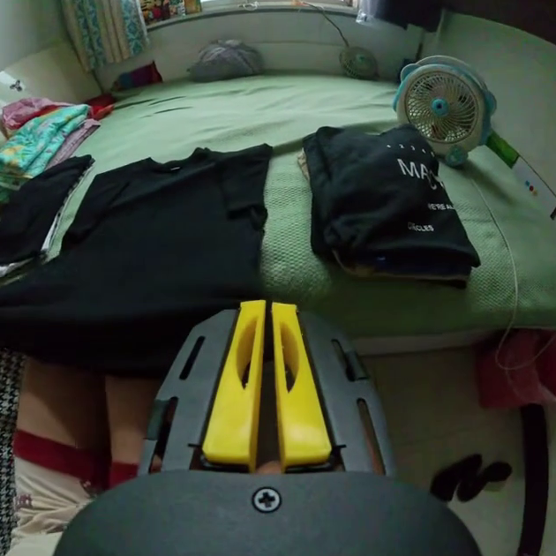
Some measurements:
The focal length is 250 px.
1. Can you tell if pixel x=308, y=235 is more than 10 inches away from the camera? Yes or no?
yes
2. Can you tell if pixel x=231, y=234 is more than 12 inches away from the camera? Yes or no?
yes
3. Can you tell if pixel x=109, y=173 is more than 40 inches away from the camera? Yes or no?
no
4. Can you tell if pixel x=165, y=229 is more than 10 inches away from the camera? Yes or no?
yes
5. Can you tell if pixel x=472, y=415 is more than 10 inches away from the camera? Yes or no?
yes
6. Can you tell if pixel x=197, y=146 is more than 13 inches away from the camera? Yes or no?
yes
